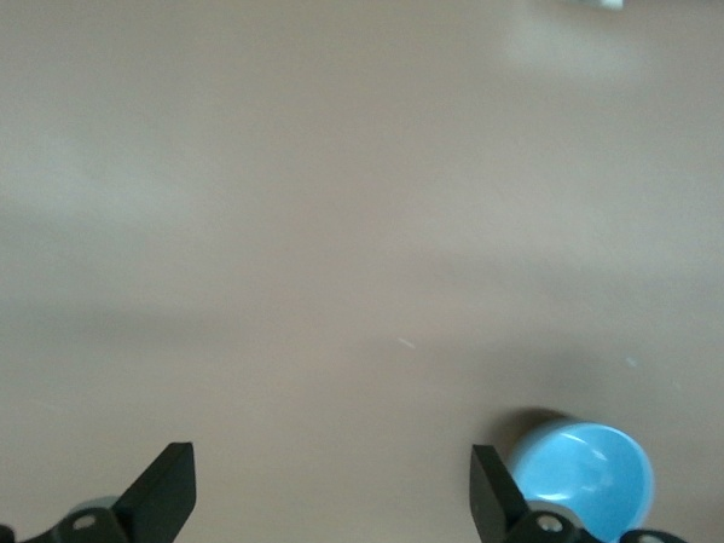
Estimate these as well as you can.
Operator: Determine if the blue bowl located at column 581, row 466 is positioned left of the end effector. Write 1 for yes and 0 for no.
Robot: 0
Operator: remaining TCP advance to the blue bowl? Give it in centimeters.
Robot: 28.8
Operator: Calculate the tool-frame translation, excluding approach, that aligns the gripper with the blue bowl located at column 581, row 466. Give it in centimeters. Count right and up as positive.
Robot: 22.9, -13.3
